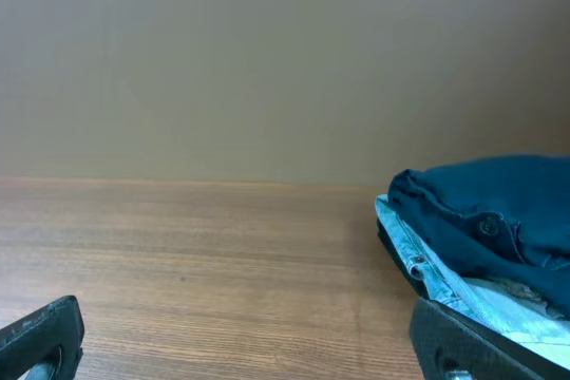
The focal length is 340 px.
Operator: How far back from the lens is the cloth located at 556,338 in inches?
Robot: 9.4
Operator: How far back from the lens is the black garment located at 514,228 in inches?
Robot: 10.6
Operator: Tell me the sideways distance I'd have to cover to line up with the cloth located at 556,338. (Unit: inches) Use signs: + is right.
Robot: 8.3
